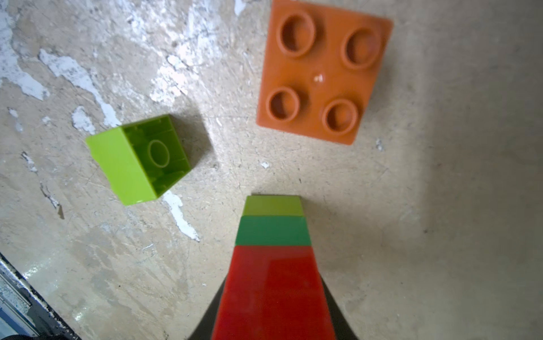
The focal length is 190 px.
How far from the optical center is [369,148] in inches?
3.87

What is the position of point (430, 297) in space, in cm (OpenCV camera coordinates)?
(11.0, 8.2, 13.1)

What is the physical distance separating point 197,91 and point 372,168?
99 millimetres

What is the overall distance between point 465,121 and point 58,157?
0.753 feet

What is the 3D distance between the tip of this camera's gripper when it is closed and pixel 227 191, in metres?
0.051

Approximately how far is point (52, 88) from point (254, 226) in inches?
5.22

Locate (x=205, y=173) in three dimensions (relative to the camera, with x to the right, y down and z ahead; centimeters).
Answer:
(-3.9, 0.2, 11.4)

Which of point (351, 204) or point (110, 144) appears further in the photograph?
point (351, 204)

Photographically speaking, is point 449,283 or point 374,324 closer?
point 449,283

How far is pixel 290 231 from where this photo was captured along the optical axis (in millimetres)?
84

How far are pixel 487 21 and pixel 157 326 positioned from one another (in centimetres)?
29.5

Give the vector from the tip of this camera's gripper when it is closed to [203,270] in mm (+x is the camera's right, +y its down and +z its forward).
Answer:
(-52, 22, 51)

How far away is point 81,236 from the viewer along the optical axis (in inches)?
5.80

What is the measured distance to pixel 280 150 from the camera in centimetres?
10.4

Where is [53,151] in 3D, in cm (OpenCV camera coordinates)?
(-13.8, -1.1, 12.1)

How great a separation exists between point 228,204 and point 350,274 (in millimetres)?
94

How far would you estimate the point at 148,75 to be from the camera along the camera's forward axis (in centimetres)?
9.7

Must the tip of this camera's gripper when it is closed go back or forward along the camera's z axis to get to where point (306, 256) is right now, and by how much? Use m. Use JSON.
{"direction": "back", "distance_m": 0.023}

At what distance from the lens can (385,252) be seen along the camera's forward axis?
0.121 m

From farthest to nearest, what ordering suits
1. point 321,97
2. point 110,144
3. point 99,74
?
point 99,74 → point 110,144 → point 321,97

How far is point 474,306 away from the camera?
13.0cm

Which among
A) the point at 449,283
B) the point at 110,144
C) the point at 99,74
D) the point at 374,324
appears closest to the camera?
the point at 110,144

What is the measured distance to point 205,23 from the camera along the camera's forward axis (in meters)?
0.086

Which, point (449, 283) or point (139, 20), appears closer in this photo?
point (139, 20)

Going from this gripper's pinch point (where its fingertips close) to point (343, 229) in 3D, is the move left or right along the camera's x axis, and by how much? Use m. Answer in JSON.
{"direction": "right", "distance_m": 0.045}

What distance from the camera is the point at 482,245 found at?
4.40 inches

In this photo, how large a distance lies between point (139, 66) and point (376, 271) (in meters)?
0.179
